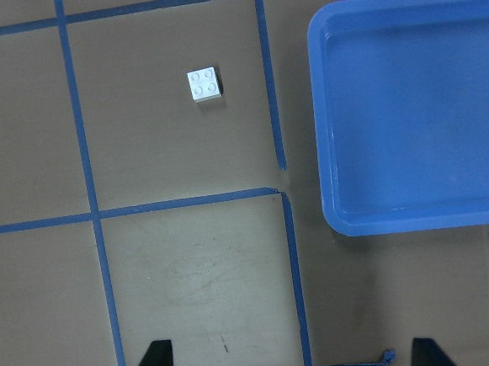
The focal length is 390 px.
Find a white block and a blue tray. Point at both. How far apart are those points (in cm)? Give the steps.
White block: pixel (204, 87), depth ≈ 46.9 cm
Blue tray: pixel (422, 87), depth ≈ 47.0 cm
Difference across the image ≈ 26.2 cm
Depth difference = 47.0 - 46.9 = 0.1 cm
Distance = √(difference across the image² + depth difference²) = √(26.2² + 0.1²) = 26.2 cm
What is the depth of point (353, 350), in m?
0.501
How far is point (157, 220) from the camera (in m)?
0.493
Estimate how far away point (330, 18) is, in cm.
43.9
